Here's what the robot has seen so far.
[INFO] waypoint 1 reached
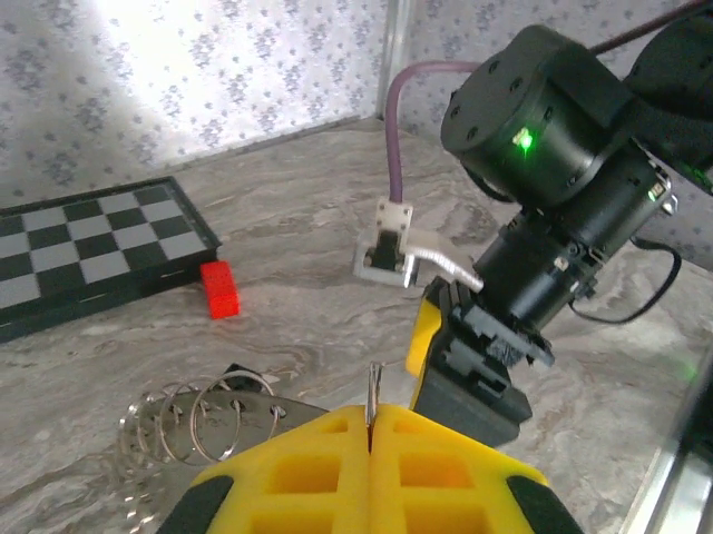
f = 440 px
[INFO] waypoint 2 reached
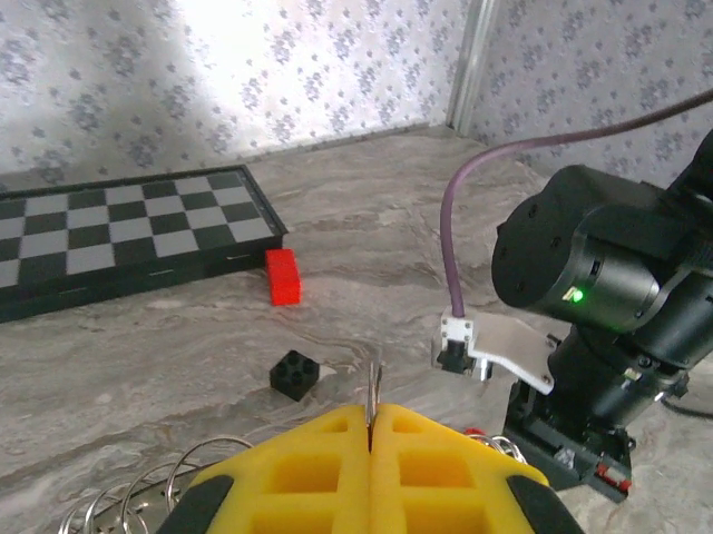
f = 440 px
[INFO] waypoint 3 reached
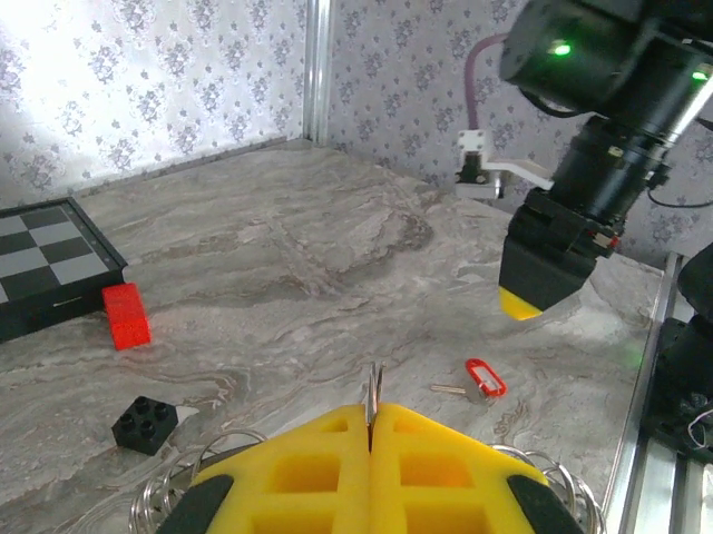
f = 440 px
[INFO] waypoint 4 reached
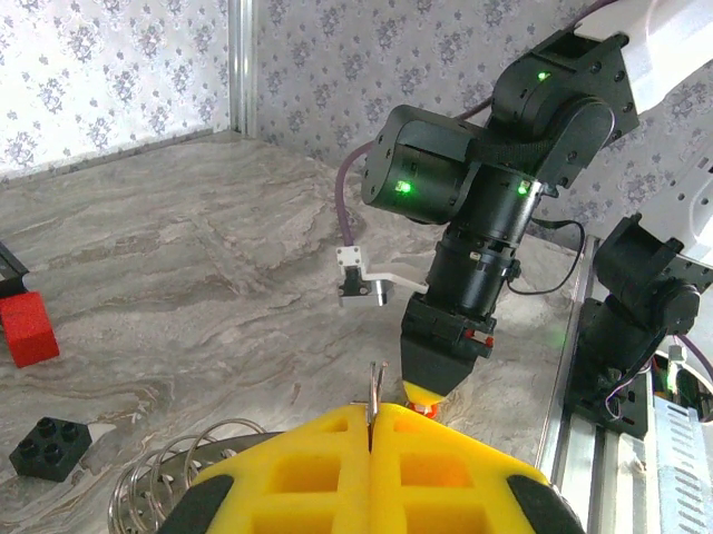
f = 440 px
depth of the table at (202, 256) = 512 mm.
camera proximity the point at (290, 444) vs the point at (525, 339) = The point at (290, 444).
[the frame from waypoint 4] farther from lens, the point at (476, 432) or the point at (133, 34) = The point at (133, 34).
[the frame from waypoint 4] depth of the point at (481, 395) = 398 mm.
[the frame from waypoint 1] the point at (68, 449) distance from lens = 340 mm.
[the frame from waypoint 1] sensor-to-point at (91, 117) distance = 597 mm.
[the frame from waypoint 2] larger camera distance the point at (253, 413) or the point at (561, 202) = The point at (253, 413).
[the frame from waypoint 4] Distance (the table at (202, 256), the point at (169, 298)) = 82 mm.
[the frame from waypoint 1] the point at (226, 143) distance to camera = 769 mm.
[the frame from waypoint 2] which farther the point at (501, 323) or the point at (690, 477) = The point at (690, 477).
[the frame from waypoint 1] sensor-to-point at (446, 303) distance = 259 mm.
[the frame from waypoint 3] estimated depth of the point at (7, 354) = 371 mm.
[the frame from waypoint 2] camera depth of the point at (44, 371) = 366 mm.
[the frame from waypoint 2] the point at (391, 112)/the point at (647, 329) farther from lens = The point at (391, 112).
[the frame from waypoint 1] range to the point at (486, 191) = 236 mm.
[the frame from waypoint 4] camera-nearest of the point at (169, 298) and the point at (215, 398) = The point at (215, 398).
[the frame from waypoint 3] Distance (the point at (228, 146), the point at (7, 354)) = 559 mm.
